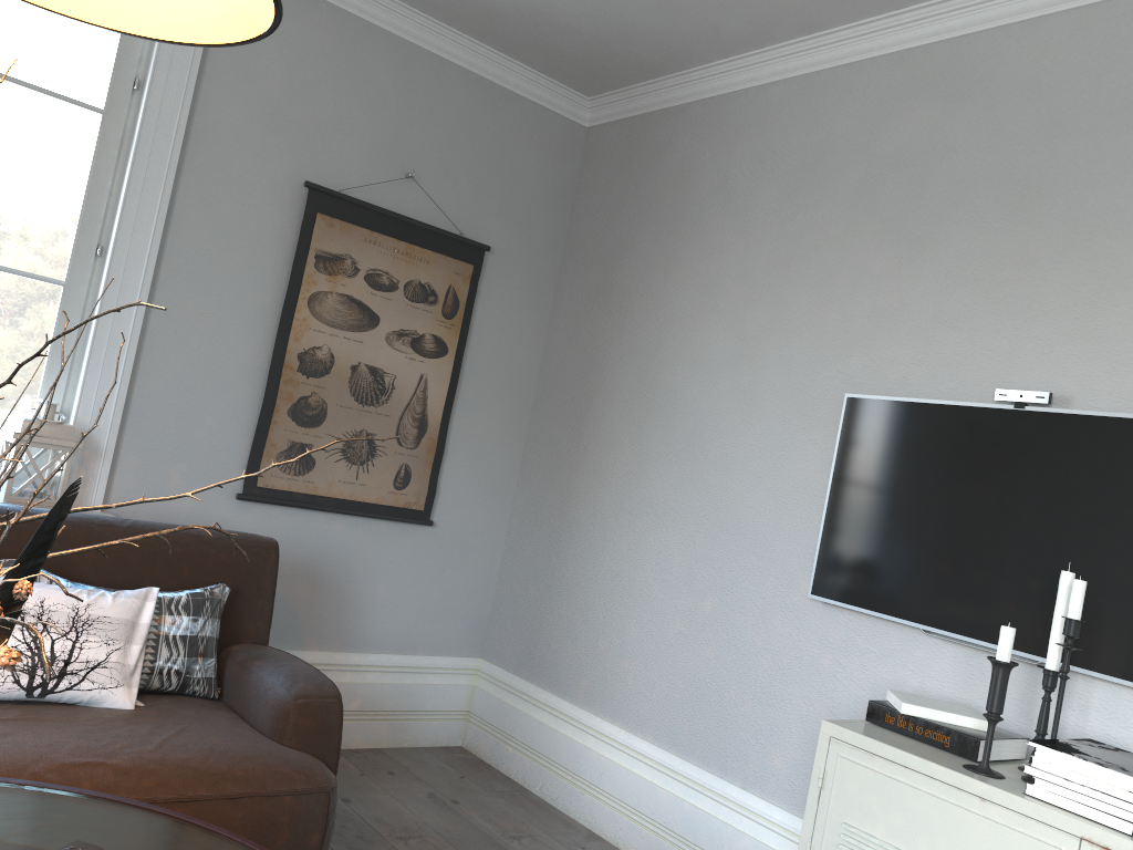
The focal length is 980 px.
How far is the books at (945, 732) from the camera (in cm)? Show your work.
Edges: (866, 715), (1025, 755)
Real size ~ 37.5 cm
Size in the image = sqrt((1025 - 866)**2 + (755 - 715)**2) = 164 px
Depth = focal length * real size / size in the image = 980 * 37.5 / 164 = 224.1 cm
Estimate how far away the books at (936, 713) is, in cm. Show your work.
Edges: (886, 698), (987, 721)
Real size ~ 23.8 cm
Size in the image = sqrt((987 - 886)**2 + (721 - 698)**2) = 104 px
Depth = focal length * real size / size in the image = 980 * 23.8 / 104 = 224.3 cm
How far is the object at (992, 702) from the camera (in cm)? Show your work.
Edges: (1003, 625), (984, 776)
Real size ~ 31.1 cm
Size in the image = sqrt((1003 - 984)**2 + (776 - 625)**2) = 152 px
Depth = focal length * real size / size in the image = 980 * 31.1 / 152 = 200.5 cm
